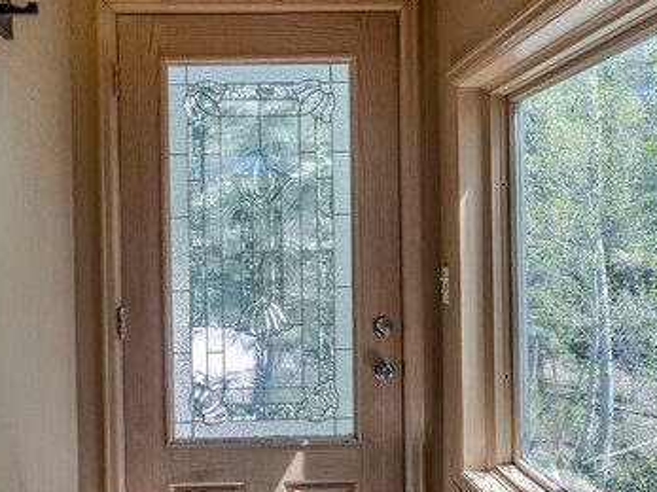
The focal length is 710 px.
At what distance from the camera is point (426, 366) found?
2323 millimetres

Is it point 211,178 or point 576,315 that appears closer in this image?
point 576,315

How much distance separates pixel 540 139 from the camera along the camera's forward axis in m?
1.91

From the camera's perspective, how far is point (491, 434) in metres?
2.14

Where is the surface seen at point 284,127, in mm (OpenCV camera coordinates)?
(-144, -382, 2280)

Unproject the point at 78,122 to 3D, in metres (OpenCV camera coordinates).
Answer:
(-0.79, -0.39, 2.16)

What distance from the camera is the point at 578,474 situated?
1706 mm

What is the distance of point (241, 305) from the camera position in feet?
7.44

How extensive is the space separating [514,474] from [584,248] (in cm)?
73

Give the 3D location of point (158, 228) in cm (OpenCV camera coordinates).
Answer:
(-55, -6, 222)

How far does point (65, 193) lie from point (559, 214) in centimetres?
138

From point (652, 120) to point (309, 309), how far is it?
1.21m

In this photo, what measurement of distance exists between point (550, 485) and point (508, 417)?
0.29 metres

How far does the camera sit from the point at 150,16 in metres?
2.21

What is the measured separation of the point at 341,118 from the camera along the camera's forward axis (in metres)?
2.32

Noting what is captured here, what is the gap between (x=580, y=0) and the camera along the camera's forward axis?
4.55ft

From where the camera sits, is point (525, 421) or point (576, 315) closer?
point (576, 315)

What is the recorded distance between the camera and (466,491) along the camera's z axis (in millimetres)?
2088

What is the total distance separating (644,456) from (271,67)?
151 centimetres

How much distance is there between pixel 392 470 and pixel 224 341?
69 cm
